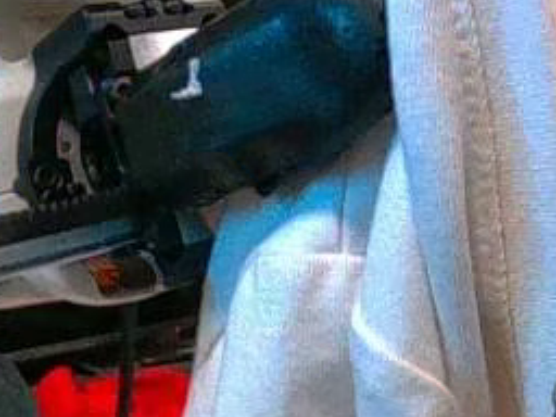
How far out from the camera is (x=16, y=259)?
194 millimetres

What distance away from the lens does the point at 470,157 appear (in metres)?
0.14

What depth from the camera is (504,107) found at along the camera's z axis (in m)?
0.14

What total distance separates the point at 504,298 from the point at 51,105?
131 mm

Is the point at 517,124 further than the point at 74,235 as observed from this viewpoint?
No

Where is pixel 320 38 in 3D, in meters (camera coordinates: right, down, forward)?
(0.007, -0.029, 0.158)

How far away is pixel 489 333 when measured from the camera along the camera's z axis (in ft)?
0.45

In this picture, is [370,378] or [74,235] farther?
[74,235]

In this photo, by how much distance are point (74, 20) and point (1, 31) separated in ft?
0.08

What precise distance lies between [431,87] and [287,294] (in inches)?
1.68

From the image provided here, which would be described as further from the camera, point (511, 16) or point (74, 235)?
point (74, 235)

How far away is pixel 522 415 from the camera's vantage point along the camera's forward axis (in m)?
0.13

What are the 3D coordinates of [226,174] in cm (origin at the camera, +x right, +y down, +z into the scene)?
(-1.1, -0.6, 18.1)

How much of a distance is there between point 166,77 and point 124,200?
33 millimetres

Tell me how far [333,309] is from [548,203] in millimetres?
39

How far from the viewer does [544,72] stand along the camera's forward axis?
13.8 centimetres

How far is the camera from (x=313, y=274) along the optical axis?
153mm

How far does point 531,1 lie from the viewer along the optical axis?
140mm

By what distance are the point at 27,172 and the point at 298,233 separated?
9.4 centimetres

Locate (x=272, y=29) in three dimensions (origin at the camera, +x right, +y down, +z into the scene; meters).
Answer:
(-0.001, -0.032, 0.164)

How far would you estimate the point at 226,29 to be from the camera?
17.2cm
